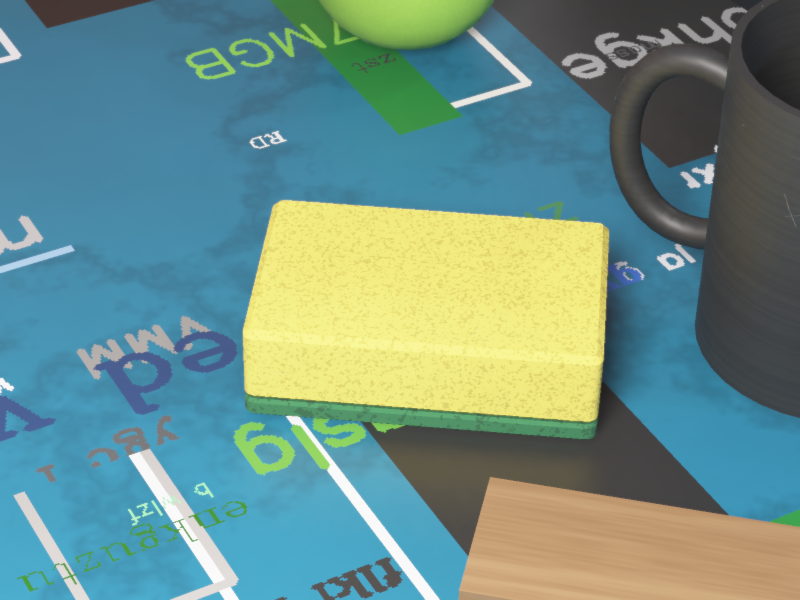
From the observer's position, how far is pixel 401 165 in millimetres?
777

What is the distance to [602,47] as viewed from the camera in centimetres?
83.8

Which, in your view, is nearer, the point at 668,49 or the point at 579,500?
the point at 579,500

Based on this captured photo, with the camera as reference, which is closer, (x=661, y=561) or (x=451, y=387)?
(x=661, y=561)

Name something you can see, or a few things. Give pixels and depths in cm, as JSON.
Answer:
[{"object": "mug", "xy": [743, 198], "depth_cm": 65.0}]

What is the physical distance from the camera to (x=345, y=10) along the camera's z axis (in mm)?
806

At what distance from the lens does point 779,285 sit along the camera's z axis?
0.65 m

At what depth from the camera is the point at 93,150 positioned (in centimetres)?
78.0

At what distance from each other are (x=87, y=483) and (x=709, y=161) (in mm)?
258

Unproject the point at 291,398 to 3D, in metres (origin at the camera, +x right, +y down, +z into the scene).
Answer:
(-0.032, 0.029, 0.669)

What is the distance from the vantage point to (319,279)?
675 millimetres

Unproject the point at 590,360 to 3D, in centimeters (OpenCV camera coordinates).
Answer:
(5.5, 1.7, 65.0)

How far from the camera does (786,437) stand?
0.67 meters

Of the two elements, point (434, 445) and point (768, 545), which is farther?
point (434, 445)

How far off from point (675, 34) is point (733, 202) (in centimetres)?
20.3

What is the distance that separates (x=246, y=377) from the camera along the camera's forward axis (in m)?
0.67

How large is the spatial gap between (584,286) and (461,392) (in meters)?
0.05

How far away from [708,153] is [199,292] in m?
0.19
